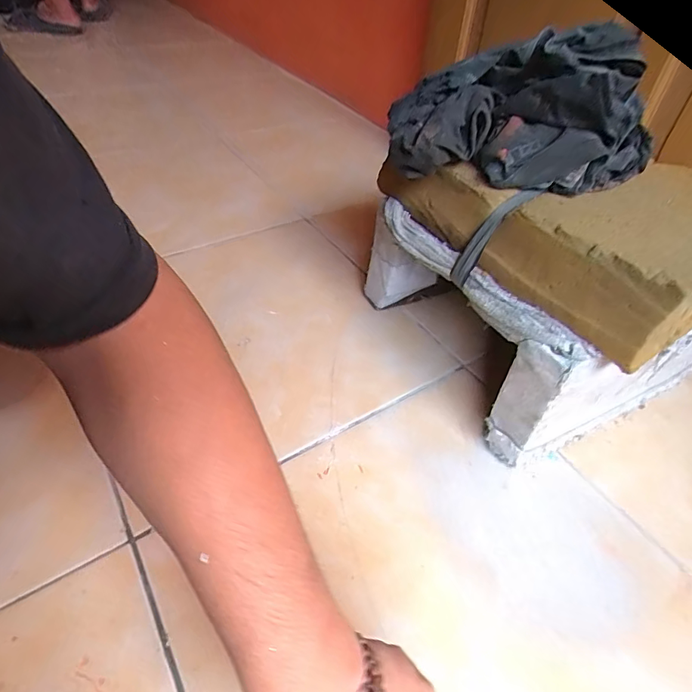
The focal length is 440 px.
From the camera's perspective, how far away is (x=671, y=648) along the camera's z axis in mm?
364

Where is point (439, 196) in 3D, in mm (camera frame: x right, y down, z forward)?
(97, -155, 461)

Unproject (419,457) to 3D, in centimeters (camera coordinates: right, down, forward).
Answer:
(7.7, 11.7, 46.4)

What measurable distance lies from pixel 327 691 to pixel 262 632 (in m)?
0.038

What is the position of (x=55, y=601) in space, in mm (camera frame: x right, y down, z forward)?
(-230, 202, 352)

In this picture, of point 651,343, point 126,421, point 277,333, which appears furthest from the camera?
point 277,333

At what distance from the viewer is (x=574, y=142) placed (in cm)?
38.7

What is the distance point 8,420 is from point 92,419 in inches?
13.65

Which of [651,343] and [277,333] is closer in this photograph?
[651,343]

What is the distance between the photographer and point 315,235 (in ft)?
2.557

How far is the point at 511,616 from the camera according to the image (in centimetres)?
36.8

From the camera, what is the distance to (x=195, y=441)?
0.191m

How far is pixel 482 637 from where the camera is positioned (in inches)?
13.94

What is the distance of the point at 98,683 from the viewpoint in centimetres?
31.7

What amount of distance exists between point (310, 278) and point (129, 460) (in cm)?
52.1

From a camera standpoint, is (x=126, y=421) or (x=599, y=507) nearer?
(x=126, y=421)

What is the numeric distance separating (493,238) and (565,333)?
0.377 feet

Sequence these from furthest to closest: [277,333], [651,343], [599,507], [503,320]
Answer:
1. [277,333]
2. [599,507]
3. [503,320]
4. [651,343]

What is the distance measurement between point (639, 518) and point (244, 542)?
427mm

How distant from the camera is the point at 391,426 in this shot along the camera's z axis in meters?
0.492

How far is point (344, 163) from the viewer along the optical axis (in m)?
1.114

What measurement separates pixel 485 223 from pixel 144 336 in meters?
0.335
